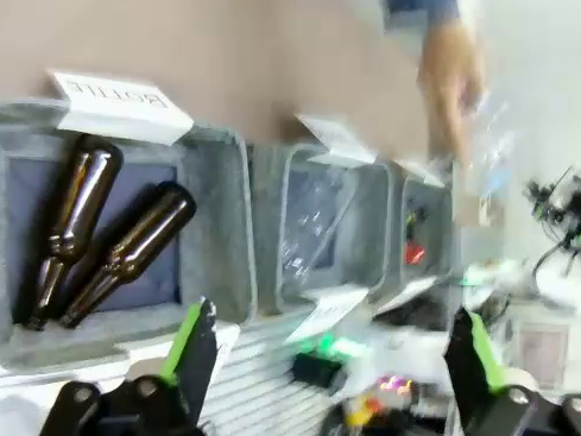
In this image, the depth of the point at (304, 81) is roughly 70.7 centimetres.
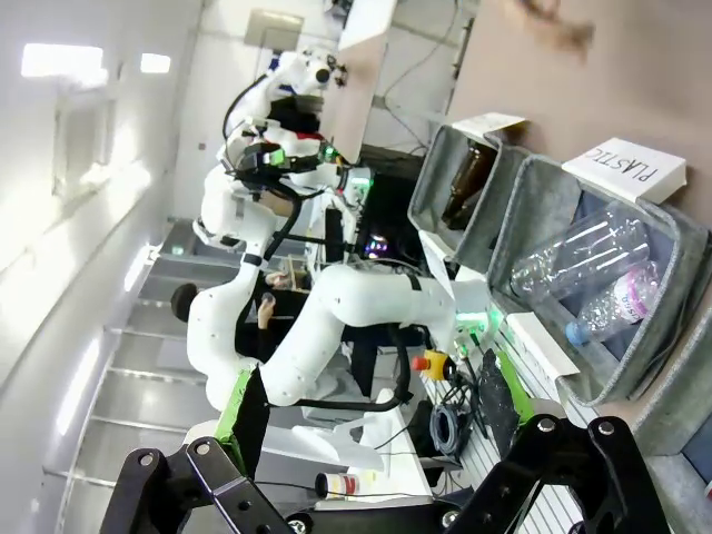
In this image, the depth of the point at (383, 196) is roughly 189.4 centimetres.
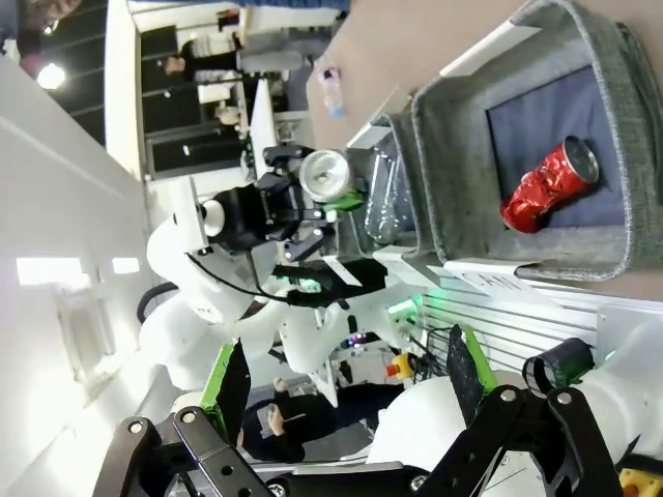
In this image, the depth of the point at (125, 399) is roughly 299.4 centimetres.
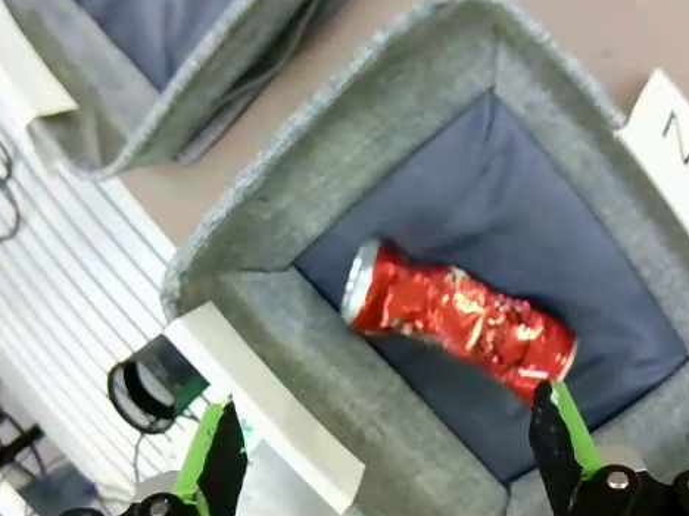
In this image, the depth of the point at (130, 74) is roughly 33.1 centimetres.
